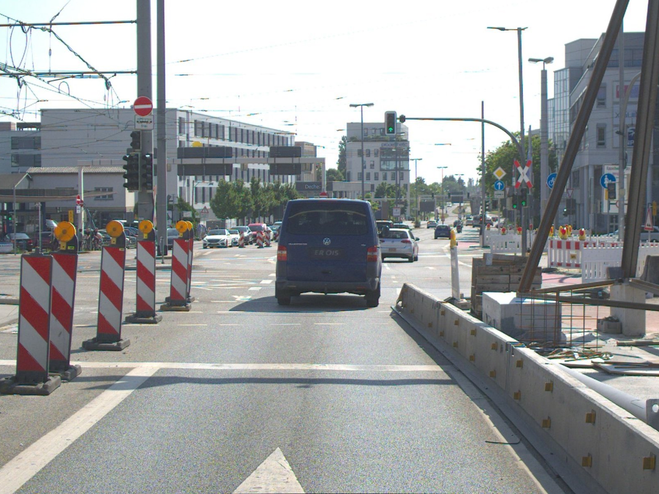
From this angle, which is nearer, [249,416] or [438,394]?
[249,416]

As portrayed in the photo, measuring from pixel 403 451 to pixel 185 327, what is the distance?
10.7m

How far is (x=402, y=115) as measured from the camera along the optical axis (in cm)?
6182

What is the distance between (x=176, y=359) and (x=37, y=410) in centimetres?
393

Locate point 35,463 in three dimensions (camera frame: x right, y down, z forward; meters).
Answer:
(-1.84, 1.35, 8.85)

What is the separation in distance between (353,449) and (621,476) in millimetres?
2761

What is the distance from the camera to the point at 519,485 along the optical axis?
8258mm

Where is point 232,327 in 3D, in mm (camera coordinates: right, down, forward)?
(-1372, 1128, 19947)

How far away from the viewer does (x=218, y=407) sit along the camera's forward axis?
38.3 ft

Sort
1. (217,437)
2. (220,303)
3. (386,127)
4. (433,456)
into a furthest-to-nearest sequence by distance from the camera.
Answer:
(386,127), (220,303), (217,437), (433,456)

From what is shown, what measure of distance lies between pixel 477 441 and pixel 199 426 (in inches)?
82.6

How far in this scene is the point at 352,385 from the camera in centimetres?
1303

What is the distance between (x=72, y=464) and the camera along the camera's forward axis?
8.69 m

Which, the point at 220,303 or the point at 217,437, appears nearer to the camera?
the point at 217,437

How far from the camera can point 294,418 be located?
11.0m

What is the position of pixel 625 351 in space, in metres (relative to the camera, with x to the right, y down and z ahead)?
(3.55, 1.24, 16.93)

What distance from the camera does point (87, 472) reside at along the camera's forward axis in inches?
337

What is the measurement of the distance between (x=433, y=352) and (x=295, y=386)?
3789 millimetres

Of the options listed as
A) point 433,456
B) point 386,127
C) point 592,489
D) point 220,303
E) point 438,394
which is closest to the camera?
point 592,489

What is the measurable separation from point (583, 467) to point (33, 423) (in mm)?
4397

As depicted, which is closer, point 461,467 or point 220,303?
point 461,467

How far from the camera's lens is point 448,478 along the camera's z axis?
8.59 meters

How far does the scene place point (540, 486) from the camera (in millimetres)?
8176
